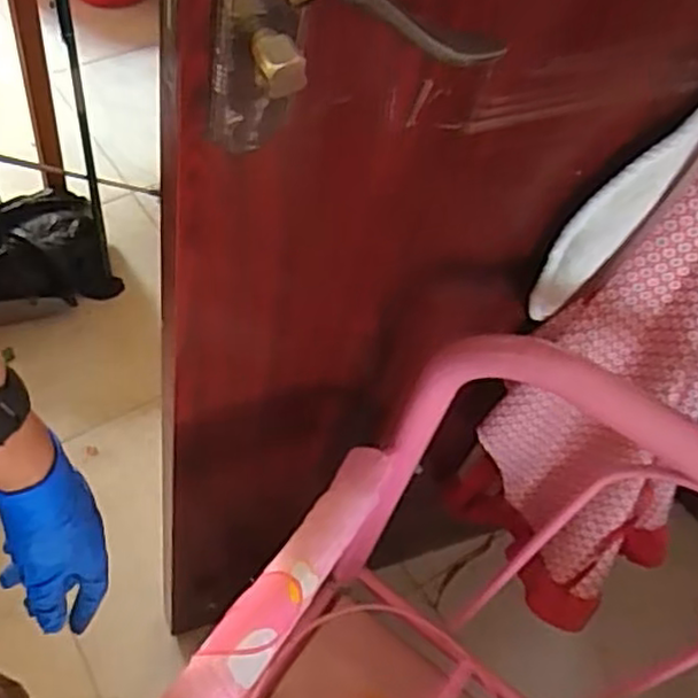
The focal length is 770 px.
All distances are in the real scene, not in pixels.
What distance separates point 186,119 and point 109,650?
950 mm

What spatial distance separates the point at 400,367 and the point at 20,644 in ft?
2.495

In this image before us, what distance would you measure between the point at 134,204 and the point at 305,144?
118.5 centimetres

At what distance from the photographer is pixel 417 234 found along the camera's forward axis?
0.579m

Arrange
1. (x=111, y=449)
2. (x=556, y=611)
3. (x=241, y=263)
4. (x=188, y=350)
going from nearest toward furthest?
(x=241, y=263) → (x=188, y=350) → (x=556, y=611) → (x=111, y=449)

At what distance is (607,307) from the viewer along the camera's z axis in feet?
2.211

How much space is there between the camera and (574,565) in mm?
838

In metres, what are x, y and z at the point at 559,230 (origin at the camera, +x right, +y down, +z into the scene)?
(0.155, -0.095, 0.626)

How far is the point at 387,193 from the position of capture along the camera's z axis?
0.525 metres

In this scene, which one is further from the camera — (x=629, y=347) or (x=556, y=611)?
(x=556, y=611)

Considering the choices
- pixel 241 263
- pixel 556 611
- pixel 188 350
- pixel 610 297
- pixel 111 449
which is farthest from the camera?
pixel 111 449

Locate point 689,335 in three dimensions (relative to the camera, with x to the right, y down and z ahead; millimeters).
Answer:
(254, -15, 657)

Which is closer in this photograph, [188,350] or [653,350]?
[188,350]

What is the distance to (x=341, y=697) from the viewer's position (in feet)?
2.860

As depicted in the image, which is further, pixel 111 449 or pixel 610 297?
pixel 111 449

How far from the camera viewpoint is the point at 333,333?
65.4 cm

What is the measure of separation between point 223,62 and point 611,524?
0.601 meters

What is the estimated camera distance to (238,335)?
0.607 meters

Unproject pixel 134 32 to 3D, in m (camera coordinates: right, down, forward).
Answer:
(-0.590, -0.878, 1.979)

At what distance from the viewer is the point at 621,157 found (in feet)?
1.925

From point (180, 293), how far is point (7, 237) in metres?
0.918

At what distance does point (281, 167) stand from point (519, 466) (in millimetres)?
505

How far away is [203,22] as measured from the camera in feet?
1.117
